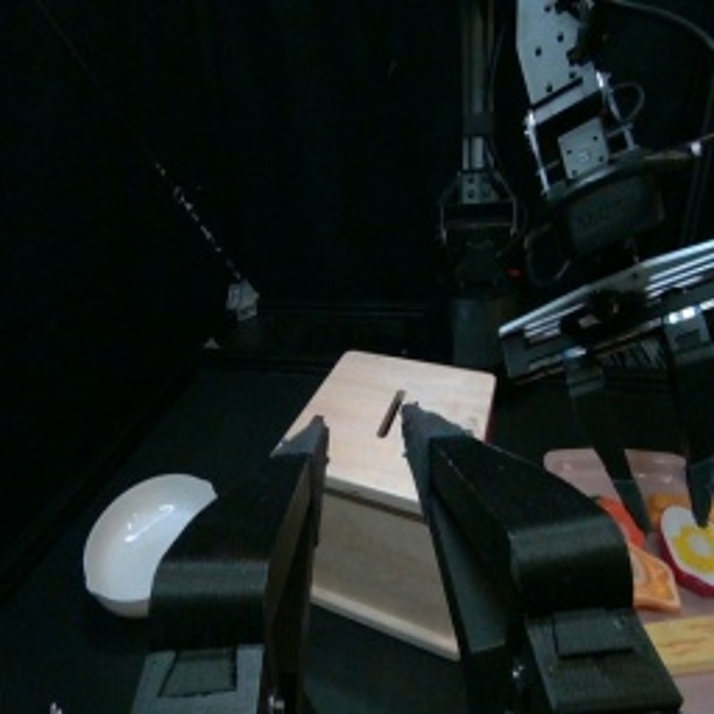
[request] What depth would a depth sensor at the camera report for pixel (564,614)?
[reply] 7.1 cm.
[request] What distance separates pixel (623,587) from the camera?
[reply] 7.1 cm.
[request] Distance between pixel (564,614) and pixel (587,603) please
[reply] 0.4 cm.
